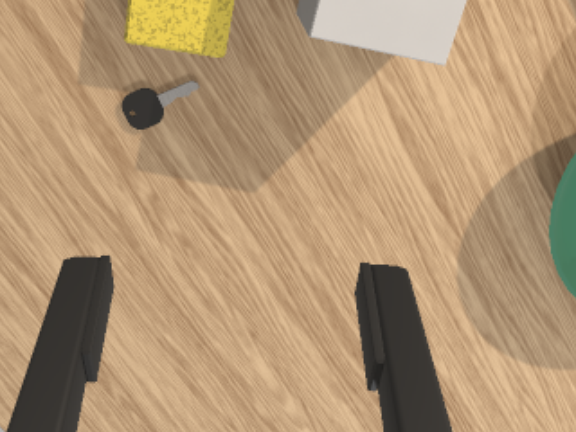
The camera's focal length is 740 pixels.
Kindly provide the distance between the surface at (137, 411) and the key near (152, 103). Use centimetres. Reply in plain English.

approx 23.8 cm

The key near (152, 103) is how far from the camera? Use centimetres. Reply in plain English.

Looks like 45.0 cm.

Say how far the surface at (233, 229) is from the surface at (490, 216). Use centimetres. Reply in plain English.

Roughly 17.0 cm in a straight line.

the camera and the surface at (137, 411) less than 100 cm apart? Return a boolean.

True

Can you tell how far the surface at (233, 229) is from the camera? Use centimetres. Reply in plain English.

The camera is 49.4 cm from the surface at (233, 229).

